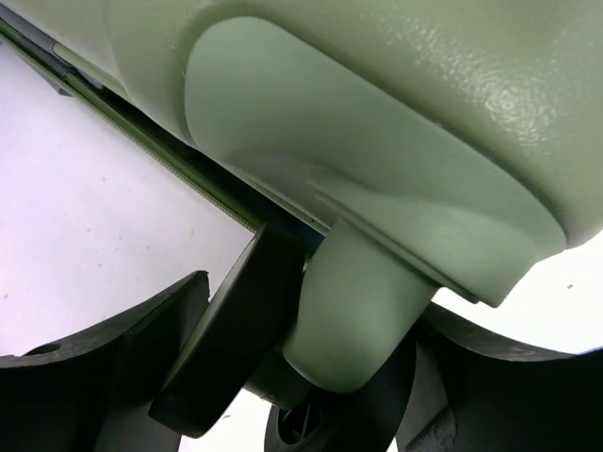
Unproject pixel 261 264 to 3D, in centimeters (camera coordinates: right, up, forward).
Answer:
(-1.0, -0.9, 9.2)

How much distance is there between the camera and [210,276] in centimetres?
30.0

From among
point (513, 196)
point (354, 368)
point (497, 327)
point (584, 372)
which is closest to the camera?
point (584, 372)

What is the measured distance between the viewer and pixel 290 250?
0.093 m

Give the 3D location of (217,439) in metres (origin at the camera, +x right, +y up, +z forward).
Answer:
(-0.071, -0.174, 0.304)

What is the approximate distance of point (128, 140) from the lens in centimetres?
30.5

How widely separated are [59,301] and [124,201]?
0.105 m

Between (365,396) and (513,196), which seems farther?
(365,396)

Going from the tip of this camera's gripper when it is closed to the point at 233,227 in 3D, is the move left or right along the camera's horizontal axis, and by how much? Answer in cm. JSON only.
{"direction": "left", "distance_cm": 5.1}

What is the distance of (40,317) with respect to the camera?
31.9 cm

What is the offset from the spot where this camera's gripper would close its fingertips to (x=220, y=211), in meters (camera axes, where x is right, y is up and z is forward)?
(-0.061, 0.033, 0.148)

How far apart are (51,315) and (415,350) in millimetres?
337

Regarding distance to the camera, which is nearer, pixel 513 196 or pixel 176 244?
pixel 513 196

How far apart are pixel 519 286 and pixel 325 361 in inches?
9.77

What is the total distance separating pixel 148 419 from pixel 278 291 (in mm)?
44

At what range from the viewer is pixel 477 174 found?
0.062 m

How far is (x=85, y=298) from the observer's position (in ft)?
1.029

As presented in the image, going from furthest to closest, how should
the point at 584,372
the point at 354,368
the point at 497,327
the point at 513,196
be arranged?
the point at 497,327 > the point at 354,368 > the point at 513,196 > the point at 584,372

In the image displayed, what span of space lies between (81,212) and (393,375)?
31.0cm

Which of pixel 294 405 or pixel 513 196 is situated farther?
pixel 294 405

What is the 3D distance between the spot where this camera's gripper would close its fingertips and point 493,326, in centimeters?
20.4

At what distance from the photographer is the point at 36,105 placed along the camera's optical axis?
31.4 cm

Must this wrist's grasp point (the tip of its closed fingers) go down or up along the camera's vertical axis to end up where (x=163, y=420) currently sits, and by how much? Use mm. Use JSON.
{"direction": "down", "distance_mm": 25}

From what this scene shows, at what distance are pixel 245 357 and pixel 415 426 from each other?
45 mm

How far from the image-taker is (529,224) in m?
0.065

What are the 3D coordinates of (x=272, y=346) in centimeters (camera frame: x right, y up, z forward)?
(-0.7, -2.9, 9.1)

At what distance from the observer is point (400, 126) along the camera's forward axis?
0.063 metres
